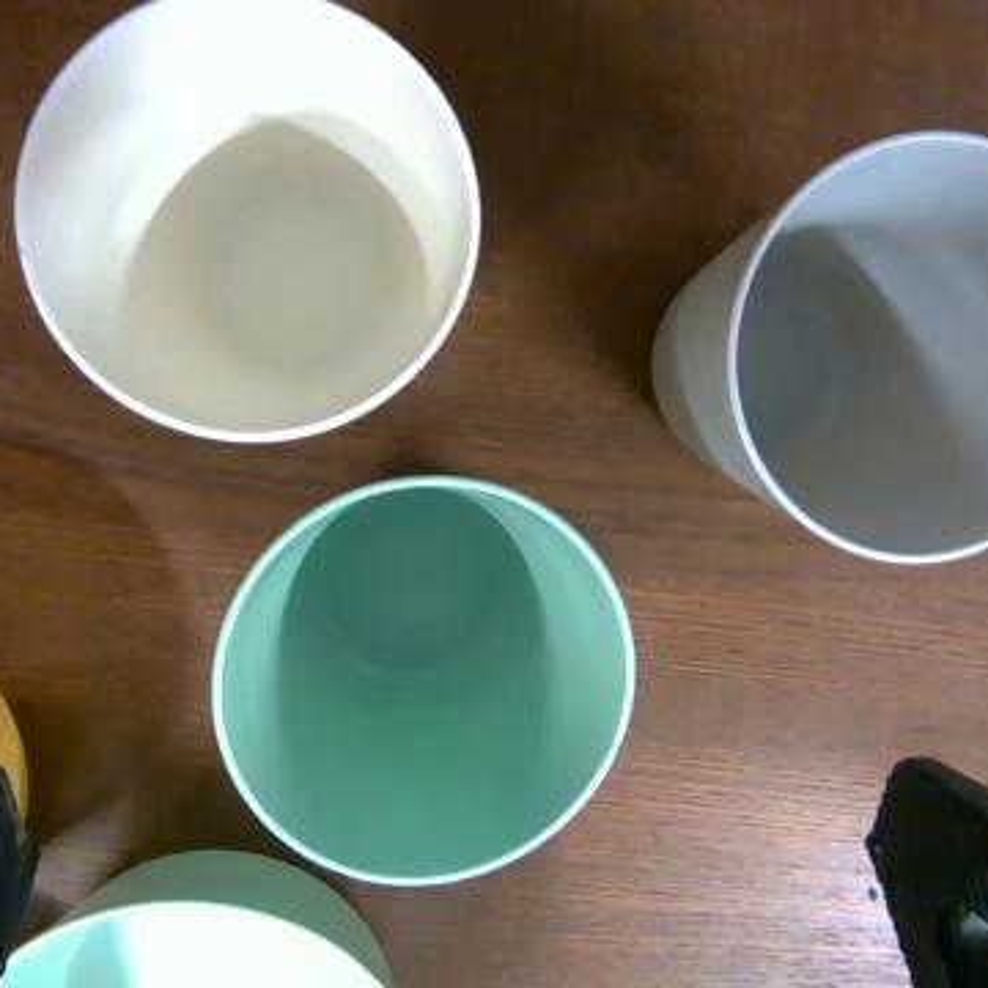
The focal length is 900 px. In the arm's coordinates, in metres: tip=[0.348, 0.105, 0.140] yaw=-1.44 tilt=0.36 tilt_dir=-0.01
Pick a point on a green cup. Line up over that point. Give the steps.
Green cup: at (424, 660)
Spot straight below the gripper: (428, 569)
Gap right in the image ≈ -0.001 m
Gap up in the image ≈ -0.026 m
Image right, in the arm's axes = (cos(yaw), sin(yaw)) = (cos(-1.44), sin(-1.44)) = (0.130, -0.991)
Image up, in the arm's axes = (-sin(yaw), cos(yaw)) = (0.991, 0.130)
Move = gap right × image right + gap up × image up = -0.001 × (0.130, -0.991) + (-0.026) × (0.991, 0.130) = (-0.026, -0.002) m
New position = tip + move = (0.348, 0.105) + (-0.026, -0.002) = (0.322, 0.103) m
Length of the move = √((-0.026)² + (-0.002)²) = 0.026 m
Lined up to begin with (within 0.02 m)? 0.026 ≥ 0.02, so no
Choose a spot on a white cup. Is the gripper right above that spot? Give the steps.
White cup: at (248, 218)
Spot straight below the gripper: (428, 569)
Gap right in the image ≈ -0.046 m
Gap up in the image ≈ 0.092 m
Image right, in the arm's axes = (cos(yaw), sin(yaw)) = (cos(-1.44), sin(-1.44)) = (0.130, -0.991)
Image up, in the arm's axes = (-sin(yaw), cos(yaw)) = (0.991, 0.130)
Move = gap right × image right + gap up × image up = -0.046 × (0.130, -0.991) + 0.092 × (0.991, 0.130) = (0.085, 0.058) m
New position = tip + move = (0.348, 0.105) + (0.085, 0.058) = (0.433, 0.163) m
Length of the move = √(0.085² + 0.058²) = 0.103 m
Lined up (within 0.02 m)? 0.103 ≥ 0.02, so no
